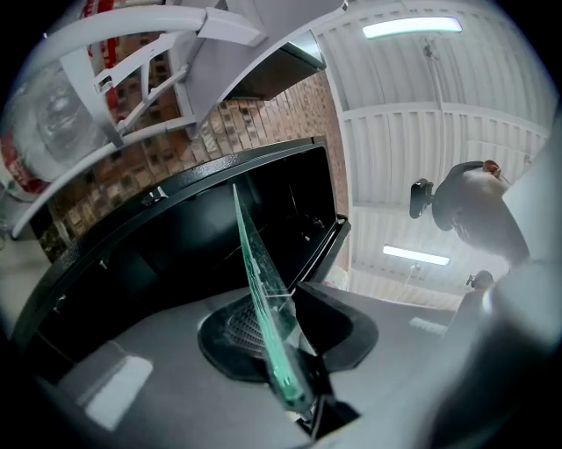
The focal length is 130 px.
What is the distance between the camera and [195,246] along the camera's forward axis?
16.77 inches

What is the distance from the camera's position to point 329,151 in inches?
50.47

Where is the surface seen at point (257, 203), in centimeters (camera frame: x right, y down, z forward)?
(-11.5, -8.0, 61.0)

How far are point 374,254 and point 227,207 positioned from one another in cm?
320.0

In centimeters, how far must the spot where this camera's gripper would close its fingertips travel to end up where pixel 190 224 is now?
44.3

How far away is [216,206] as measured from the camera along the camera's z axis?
0.472m

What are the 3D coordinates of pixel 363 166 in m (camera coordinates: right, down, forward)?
(1.327, -0.885, 1.895)

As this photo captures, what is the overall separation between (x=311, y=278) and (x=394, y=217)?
8.098 feet

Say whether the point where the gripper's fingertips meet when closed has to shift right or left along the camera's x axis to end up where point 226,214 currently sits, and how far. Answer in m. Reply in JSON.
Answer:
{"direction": "left", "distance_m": 0.230}

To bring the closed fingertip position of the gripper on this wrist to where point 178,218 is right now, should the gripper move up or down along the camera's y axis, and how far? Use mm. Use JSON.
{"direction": "up", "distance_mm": 57}

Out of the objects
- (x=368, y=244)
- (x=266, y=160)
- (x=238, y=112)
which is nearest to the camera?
(x=266, y=160)

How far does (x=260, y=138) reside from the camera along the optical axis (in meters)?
0.671

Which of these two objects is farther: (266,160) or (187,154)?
(187,154)

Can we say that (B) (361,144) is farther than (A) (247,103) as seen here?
Yes

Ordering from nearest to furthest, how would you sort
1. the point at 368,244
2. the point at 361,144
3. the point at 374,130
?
the point at 374,130, the point at 361,144, the point at 368,244

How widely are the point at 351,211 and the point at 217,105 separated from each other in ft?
7.655

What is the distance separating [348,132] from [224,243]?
7.649ft

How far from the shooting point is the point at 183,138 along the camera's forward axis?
411mm

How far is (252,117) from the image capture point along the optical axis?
609mm

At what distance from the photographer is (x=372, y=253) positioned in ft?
8.546

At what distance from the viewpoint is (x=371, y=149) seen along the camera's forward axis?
1.675 m

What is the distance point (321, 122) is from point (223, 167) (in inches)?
53.72

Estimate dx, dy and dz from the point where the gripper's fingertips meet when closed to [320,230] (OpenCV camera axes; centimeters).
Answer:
(14.5, -1.2, 41.3)

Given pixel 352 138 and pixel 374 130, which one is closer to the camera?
pixel 374 130

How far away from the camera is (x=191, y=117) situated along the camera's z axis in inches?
12.36

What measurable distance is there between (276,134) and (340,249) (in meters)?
0.751

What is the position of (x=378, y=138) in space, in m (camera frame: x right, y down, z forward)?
(1.410, -1.209, 1.516)
